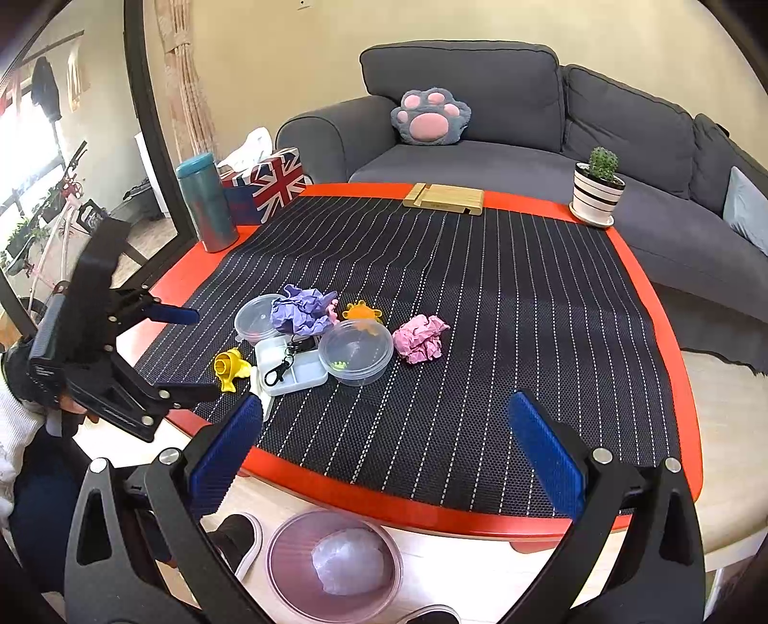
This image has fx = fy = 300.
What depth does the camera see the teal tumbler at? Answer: 37.4 cm.
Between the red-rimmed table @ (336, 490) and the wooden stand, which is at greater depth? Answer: The wooden stand.
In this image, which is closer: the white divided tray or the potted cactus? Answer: The white divided tray.
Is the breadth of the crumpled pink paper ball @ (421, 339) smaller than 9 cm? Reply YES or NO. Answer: YES.
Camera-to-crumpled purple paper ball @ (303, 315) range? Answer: 23.1 cm.
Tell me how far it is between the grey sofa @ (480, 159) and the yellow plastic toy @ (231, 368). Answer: 83.8 cm.
